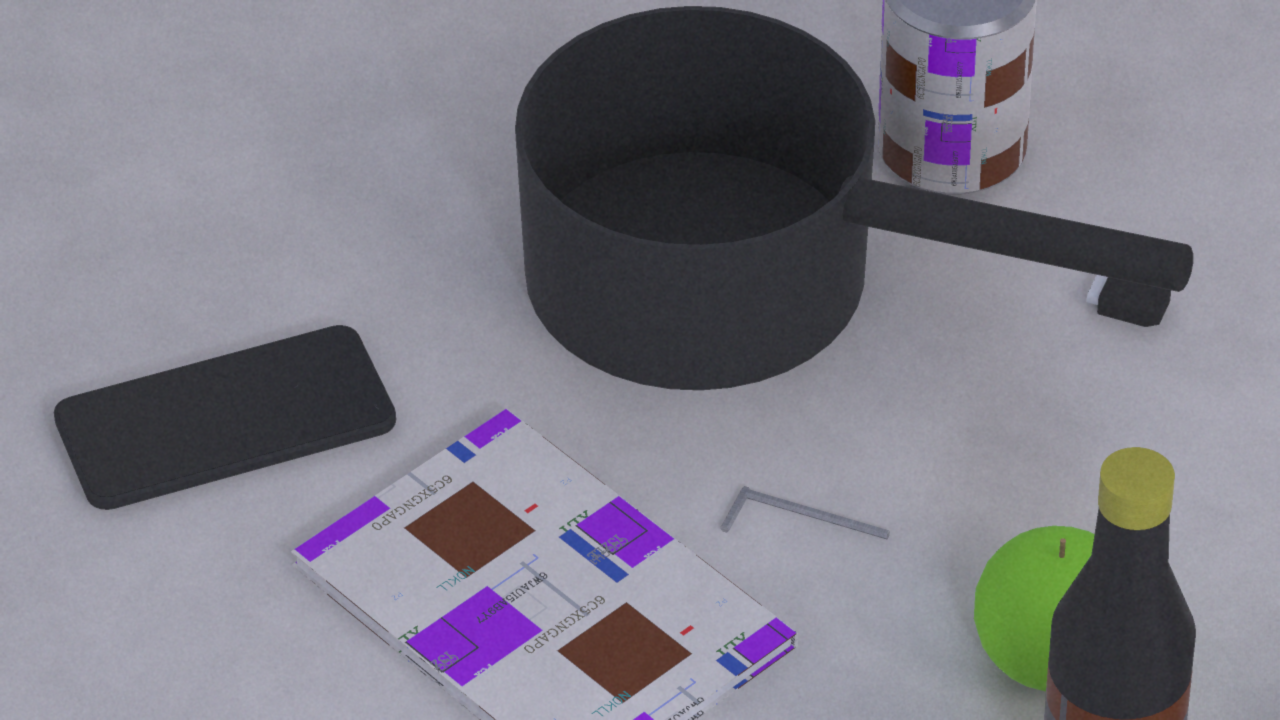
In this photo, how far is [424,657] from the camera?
2.275 metres

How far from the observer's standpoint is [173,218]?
2493 mm

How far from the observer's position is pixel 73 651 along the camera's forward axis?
229.2 centimetres

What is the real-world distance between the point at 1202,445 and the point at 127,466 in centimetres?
50.1

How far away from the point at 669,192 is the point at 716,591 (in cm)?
27.1

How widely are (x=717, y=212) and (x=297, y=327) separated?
0.707 feet

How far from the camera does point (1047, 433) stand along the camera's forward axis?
2.385m

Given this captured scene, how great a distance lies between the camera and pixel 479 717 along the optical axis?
226.2cm

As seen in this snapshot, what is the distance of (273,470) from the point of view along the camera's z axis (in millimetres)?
2371

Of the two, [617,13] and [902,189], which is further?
[617,13]

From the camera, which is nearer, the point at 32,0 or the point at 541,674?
the point at 541,674

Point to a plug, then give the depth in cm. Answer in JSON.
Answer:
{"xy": [1129, 301], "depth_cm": 242.9}

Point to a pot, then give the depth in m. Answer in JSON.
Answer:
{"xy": [727, 170], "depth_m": 2.508}

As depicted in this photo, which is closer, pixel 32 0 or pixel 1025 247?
pixel 1025 247

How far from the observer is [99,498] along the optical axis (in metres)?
2.349

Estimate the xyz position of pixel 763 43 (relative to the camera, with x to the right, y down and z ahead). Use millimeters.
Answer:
(60, -153, 2460)

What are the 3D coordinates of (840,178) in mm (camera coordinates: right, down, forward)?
(97, -88, 2472)

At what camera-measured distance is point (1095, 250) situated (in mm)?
2307

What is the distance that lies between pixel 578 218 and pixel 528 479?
12.3cm
